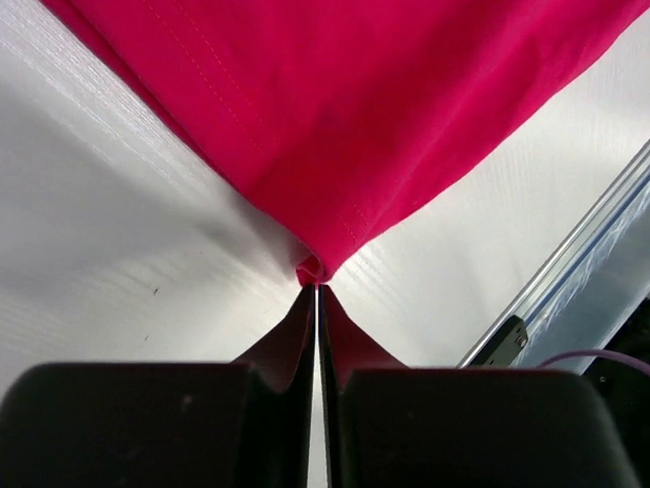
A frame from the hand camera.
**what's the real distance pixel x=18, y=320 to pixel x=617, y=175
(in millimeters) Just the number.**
467

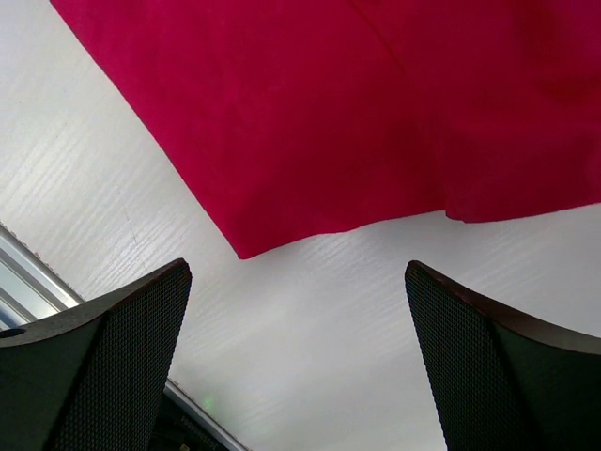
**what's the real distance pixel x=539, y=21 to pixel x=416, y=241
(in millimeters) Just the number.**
95

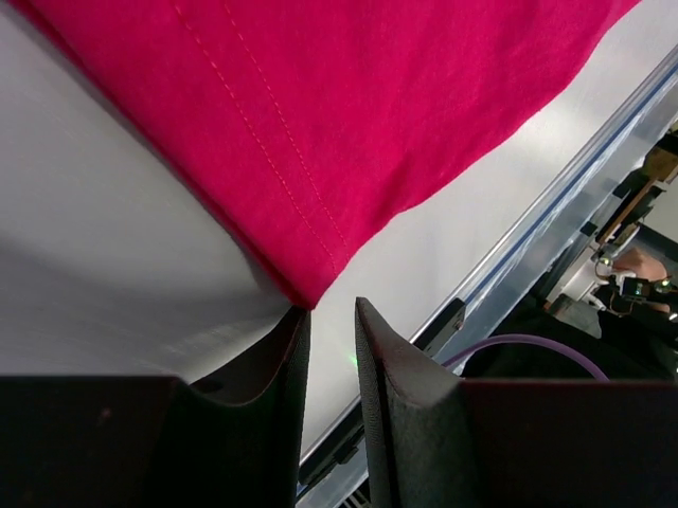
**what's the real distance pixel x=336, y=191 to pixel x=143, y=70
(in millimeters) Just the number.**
63

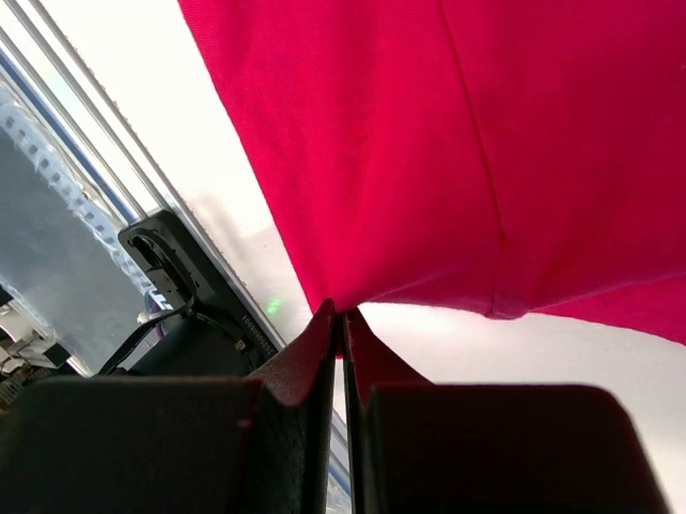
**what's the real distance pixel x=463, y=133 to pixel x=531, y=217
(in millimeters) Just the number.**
36

